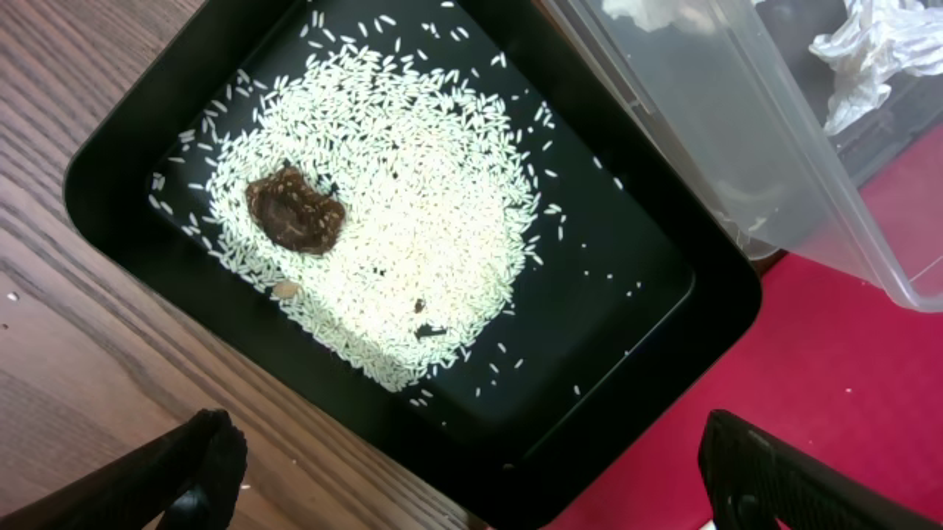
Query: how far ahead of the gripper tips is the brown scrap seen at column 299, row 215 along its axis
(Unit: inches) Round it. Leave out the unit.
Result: 5
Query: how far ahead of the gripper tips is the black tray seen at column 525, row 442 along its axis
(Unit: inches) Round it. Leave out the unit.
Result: 5
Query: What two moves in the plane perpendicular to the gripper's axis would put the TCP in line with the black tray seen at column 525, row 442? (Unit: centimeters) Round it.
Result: 3 right; 15 down
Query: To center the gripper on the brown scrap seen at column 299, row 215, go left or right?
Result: left
